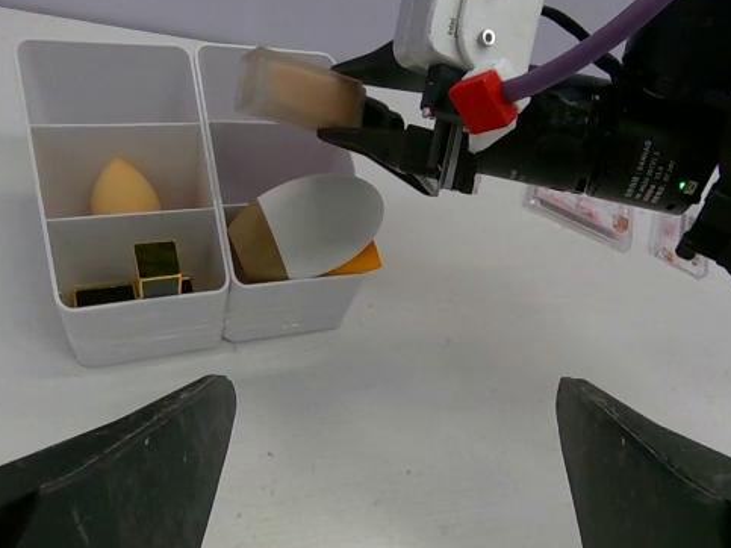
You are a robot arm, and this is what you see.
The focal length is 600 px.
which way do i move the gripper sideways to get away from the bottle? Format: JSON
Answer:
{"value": "right"}
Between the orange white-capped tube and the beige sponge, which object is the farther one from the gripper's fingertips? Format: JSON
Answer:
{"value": "beige sponge"}
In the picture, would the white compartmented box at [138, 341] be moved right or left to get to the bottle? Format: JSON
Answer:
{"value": "right"}
